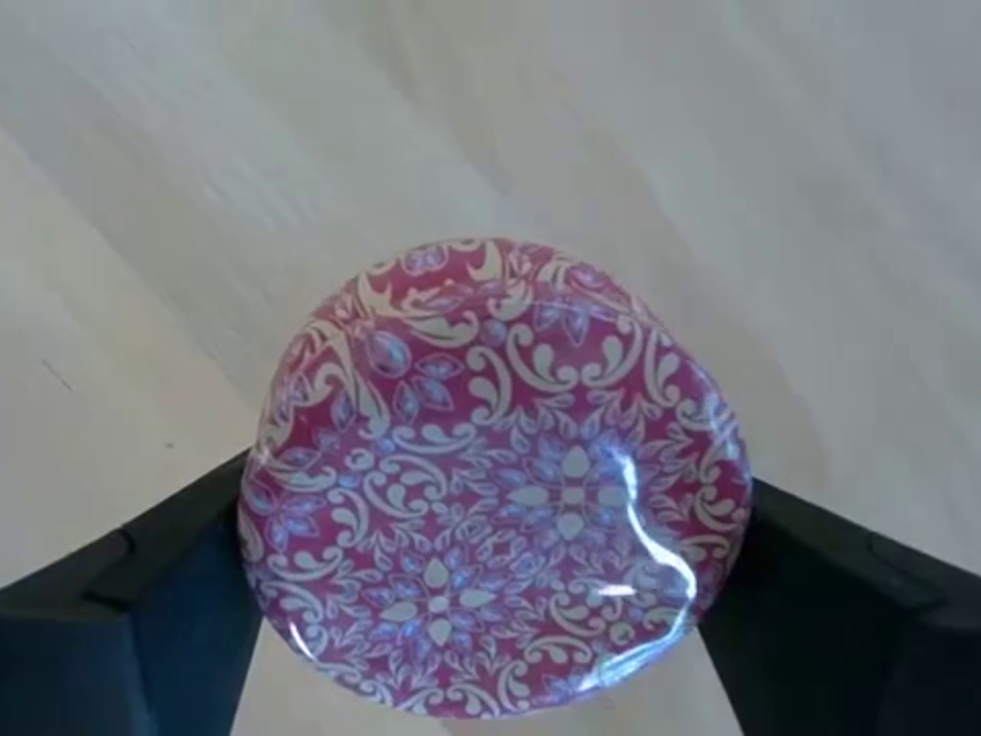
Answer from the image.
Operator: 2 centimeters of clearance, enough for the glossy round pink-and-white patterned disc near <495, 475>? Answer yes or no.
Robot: No
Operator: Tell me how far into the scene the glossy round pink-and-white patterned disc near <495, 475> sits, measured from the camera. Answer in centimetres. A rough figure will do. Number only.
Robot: 8
